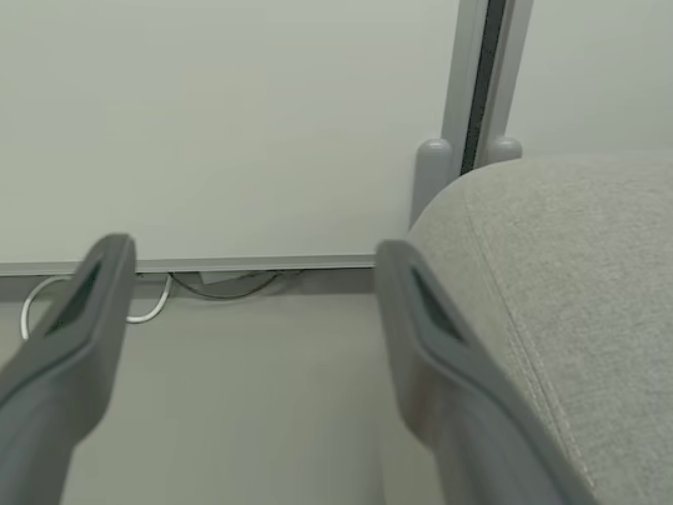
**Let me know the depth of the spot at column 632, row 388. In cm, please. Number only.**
26.1

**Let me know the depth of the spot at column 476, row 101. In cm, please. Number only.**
70.4

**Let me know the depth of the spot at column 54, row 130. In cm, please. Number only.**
65.4

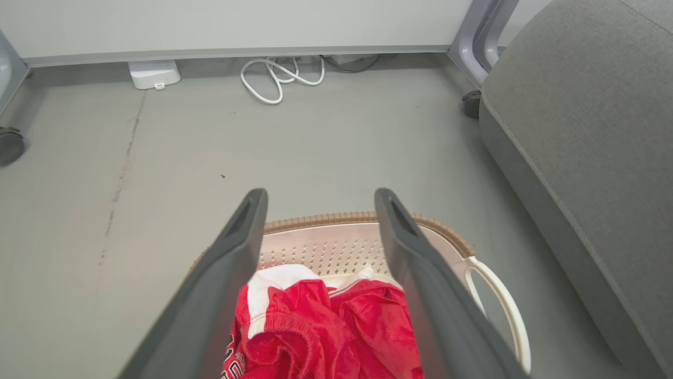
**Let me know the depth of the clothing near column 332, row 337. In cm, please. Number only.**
27.1

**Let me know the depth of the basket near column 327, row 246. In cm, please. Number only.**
33.3

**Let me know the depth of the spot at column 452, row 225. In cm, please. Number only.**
49.9

